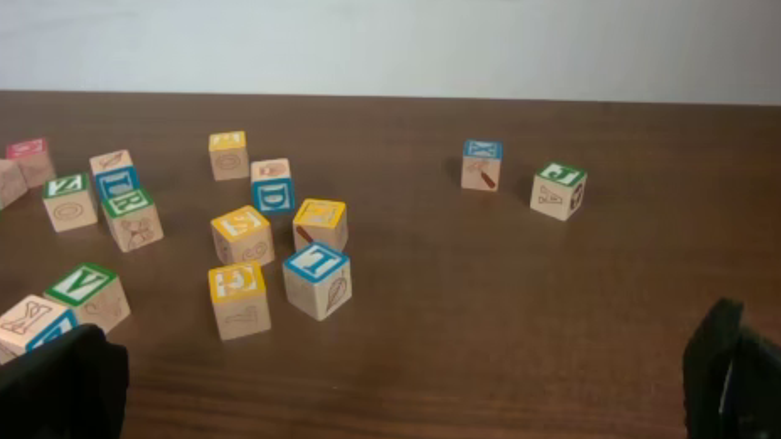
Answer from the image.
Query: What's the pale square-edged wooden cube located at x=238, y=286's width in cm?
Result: About 3.0 cm, judging by the image.
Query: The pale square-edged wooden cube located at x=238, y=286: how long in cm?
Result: Probably 4.2 cm.
